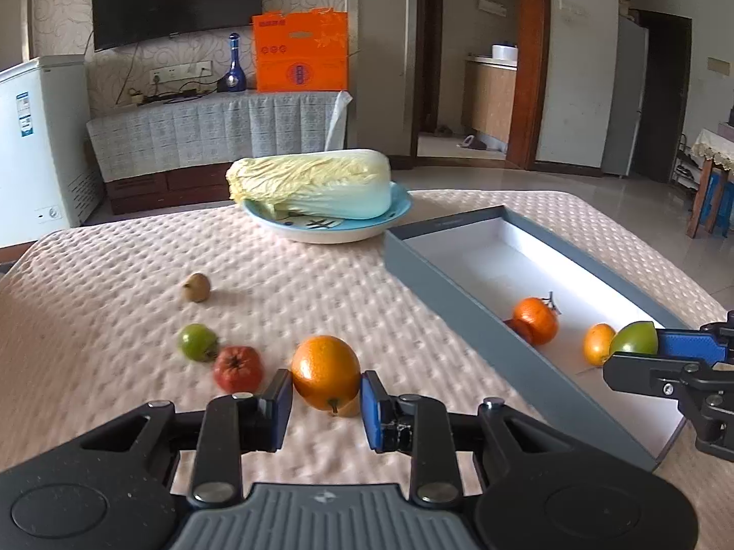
Which of the small green fruit located at <196, 342> and the napa cabbage is the camera farther from?
(A) the small green fruit
(B) the napa cabbage
Answer:
B
how wide the small green fruit located at <196, 342> is?
(A) 1.8 centimetres
(B) 5.8 centimetres
(C) 3.2 centimetres
Answer:
C
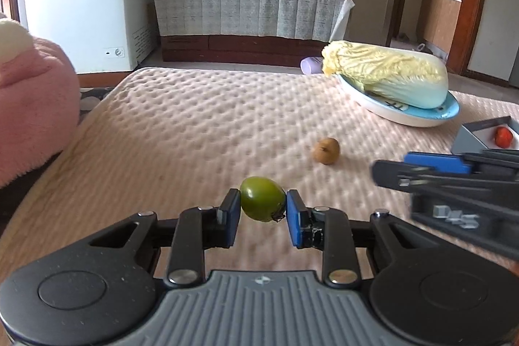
Which of the blue plate and the small green fruit located at <263, 203> is the camera farther from?
(A) the blue plate
(B) the small green fruit
Answer:
A
how wide the brown fruit located at <326, 151> is?
(A) 2.8 centimetres
(B) 1.4 centimetres
Answer:
A
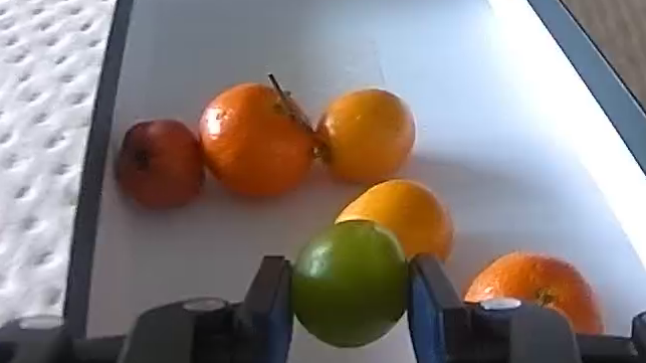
Which of the grey box and the dark red fruit is the camera farther from?
(A) the grey box
(B) the dark red fruit
Answer:
A
how wide the dark red fruit is?
(A) 1.9 centimetres
(B) 4.8 centimetres
(C) 1.2 centimetres
(D) 3.0 centimetres
Answer:
D
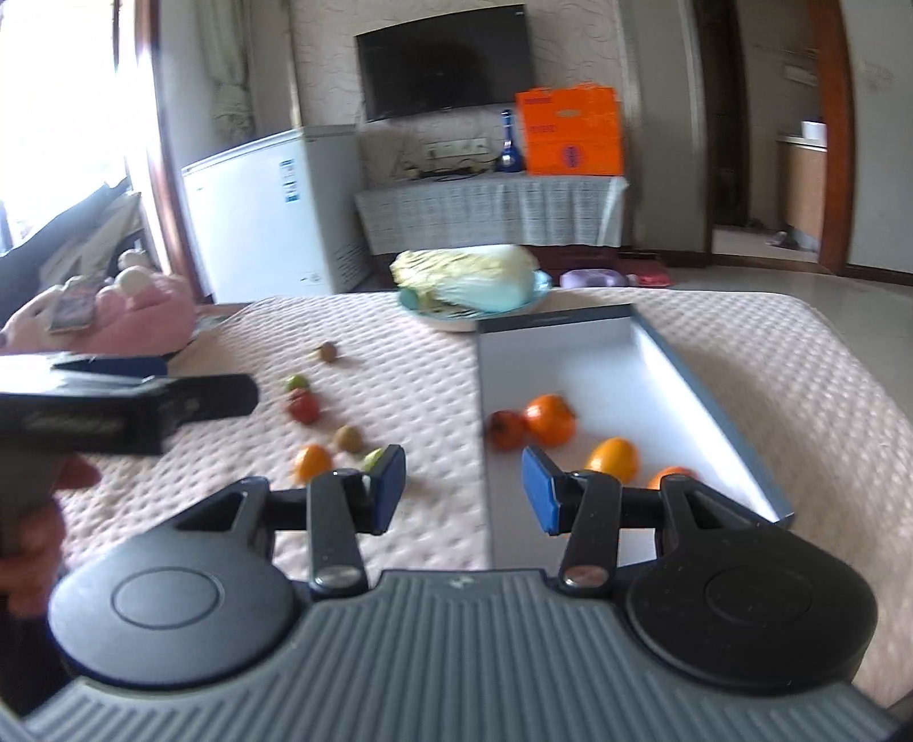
Which of the dark red fruit and the blue plate is the camera farther from?
(A) the dark red fruit
(B) the blue plate
Answer:
B
